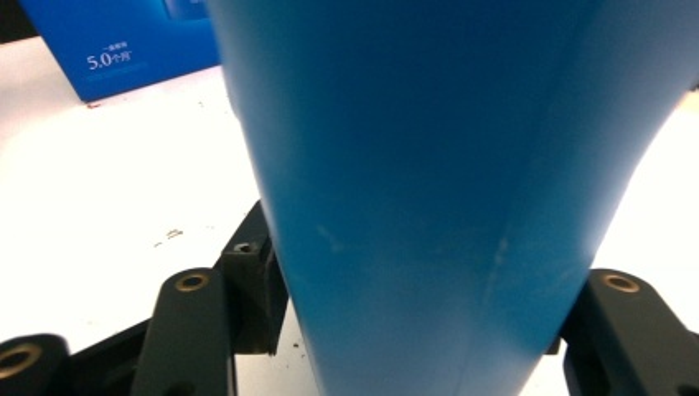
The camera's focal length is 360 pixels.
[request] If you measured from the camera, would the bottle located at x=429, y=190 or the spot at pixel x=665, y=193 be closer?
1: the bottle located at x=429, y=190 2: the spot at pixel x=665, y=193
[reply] 1
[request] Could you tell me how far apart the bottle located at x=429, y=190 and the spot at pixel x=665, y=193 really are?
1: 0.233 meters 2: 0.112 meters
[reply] 1
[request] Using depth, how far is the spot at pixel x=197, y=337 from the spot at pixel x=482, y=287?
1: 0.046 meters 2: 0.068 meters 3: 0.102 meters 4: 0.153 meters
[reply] 1
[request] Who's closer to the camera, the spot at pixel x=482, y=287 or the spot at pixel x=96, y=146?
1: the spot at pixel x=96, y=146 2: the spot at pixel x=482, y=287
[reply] 2
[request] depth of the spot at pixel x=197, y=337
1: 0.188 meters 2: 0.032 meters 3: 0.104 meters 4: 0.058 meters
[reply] 4
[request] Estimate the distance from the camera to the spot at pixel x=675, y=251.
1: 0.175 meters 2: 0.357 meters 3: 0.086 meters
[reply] 1
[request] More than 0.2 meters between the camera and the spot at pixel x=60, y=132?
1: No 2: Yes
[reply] 2
